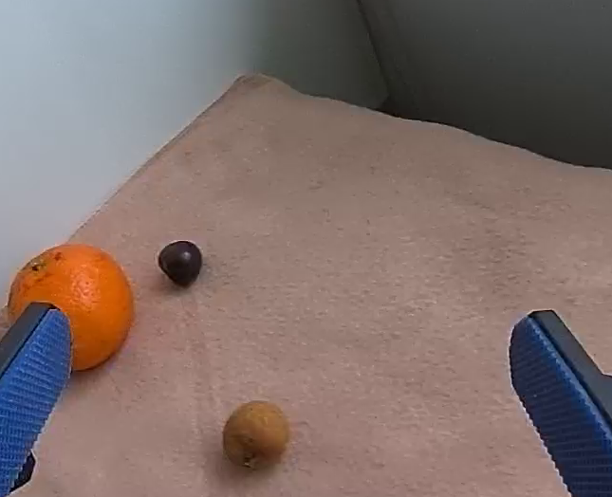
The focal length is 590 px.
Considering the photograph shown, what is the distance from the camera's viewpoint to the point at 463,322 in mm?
247

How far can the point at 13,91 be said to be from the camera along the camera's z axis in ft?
0.99

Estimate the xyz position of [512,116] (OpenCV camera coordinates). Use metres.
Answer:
(0.175, -0.107, 0.461)

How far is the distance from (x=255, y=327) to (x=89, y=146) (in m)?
0.17

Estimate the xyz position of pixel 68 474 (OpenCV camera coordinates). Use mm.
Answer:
(-116, 118, 263)

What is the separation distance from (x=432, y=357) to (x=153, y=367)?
141 millimetres

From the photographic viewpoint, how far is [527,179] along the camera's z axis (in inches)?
10.89

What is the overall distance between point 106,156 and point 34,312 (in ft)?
0.93

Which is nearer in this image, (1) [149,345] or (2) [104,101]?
(1) [149,345]

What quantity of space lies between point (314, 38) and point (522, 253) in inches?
11.55

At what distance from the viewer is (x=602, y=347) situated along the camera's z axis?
21.3 centimetres

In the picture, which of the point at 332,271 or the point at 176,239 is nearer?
the point at 332,271

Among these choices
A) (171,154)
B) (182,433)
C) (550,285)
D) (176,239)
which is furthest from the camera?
(171,154)

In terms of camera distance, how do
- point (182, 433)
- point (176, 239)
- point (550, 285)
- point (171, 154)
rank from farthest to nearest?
point (171, 154), point (176, 239), point (182, 433), point (550, 285)

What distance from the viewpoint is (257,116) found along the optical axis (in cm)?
38.8

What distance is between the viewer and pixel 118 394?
0.29 metres

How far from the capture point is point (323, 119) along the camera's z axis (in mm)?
364

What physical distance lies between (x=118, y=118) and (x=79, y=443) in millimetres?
208

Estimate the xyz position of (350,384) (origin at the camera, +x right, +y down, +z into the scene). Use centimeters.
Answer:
(1.9, 5.9, 24.9)

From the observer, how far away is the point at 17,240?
13.35 inches

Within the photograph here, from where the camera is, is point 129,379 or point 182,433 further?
point 129,379

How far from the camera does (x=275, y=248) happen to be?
313 mm

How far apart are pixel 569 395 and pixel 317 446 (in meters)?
0.16
